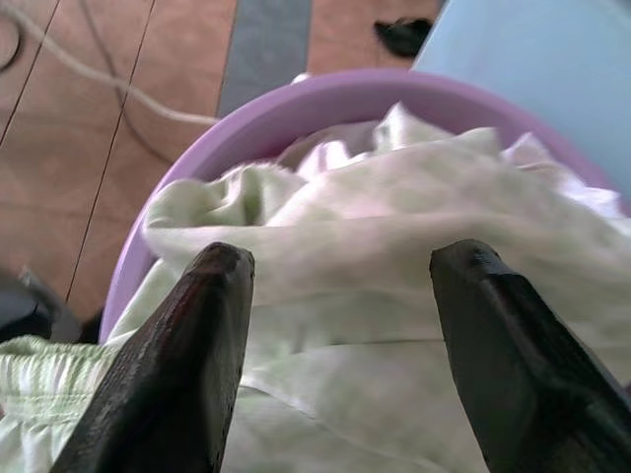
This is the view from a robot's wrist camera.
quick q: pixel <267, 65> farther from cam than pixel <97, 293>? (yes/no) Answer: yes
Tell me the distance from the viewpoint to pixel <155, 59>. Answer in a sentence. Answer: The scene depth at pixel <155, 59> is 891 millimetres.
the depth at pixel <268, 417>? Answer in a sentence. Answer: The camera sees pixel <268, 417> at a depth of 121 millimetres.
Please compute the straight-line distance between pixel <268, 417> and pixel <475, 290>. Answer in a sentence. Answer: The direct distance between pixel <268, 417> and pixel <475, 290> works out to 78 millimetres.
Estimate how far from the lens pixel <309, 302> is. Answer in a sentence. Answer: The scene depth at pixel <309, 302> is 132 millimetres.
